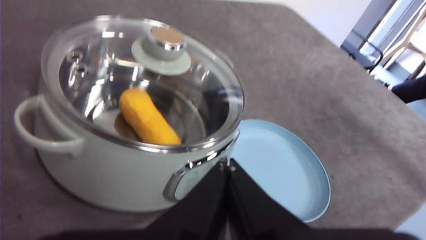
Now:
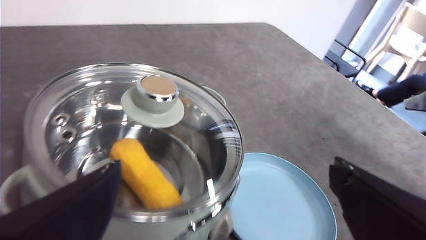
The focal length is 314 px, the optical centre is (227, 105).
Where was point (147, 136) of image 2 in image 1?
[153, 92]
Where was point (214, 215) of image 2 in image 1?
[209, 159]
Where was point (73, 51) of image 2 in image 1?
[91, 12]
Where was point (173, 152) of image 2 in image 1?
[177, 107]
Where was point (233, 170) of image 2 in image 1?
[232, 123]
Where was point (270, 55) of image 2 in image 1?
[284, 35]
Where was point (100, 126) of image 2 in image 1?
[111, 77]
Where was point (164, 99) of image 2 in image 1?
[172, 48]
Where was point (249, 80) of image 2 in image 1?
[260, 56]
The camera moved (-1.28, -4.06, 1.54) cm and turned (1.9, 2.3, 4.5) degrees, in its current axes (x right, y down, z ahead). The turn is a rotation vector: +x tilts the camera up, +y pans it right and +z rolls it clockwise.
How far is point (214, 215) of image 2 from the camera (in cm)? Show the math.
Same point in image 1: (209, 159)
Lens distortion: small
Corrected for the turn = (209, 159) rotated by (-1.9, -2.3, -4.5) degrees = (201, 172)
Parallax in y = 172 - 215 = -43 px
Pixels from centre = 172 - 105 = 67 px
Depth = (focal length * move down - pixels from centre * move ahead) / parallax = (314 * (-4.06) - 67 * 1.54) / (-43) = (-1274.84 - 103.18) / (-43) = -1378.02 / (-43) = 32.0 cm
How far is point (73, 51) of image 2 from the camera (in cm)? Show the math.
Same point in image 1: (91, 12)
Lens distortion: small
Corrected for the turn = (91, 12) rotated by (-1.9, -2.3, -4.5) degrees = (70, 33)
Parallax in y = 33 - 51 = -18 px
Pixels from centre = 33 - 105 = -72 px
Depth = (focal length * move down - pixels from centre * move ahead) / parallax = (314 * (-4.06) - (-72) * 1.54) / (-18) = (-1274.84 - (-110.88)) / (-18) = -1163.96 / (-18) = 64.7 cm
